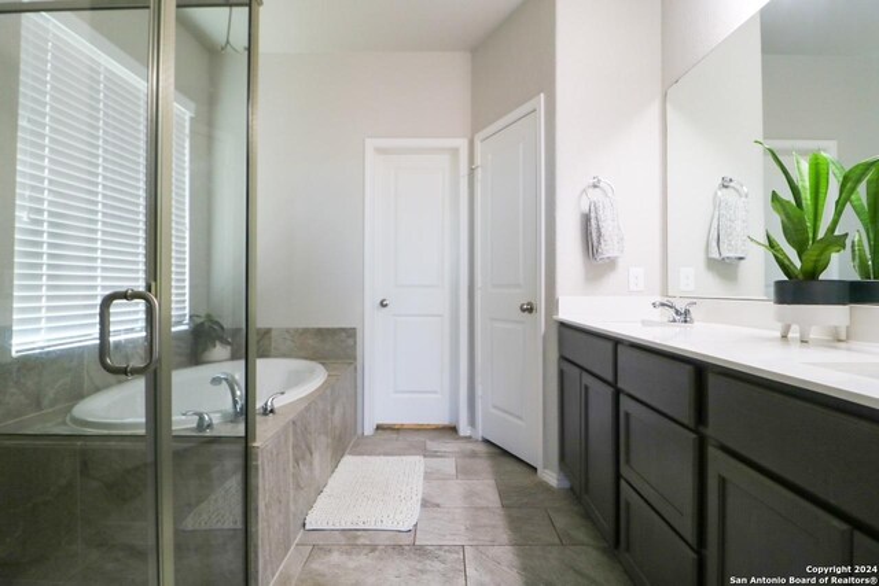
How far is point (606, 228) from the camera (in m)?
1.897
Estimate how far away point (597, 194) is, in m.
1.994
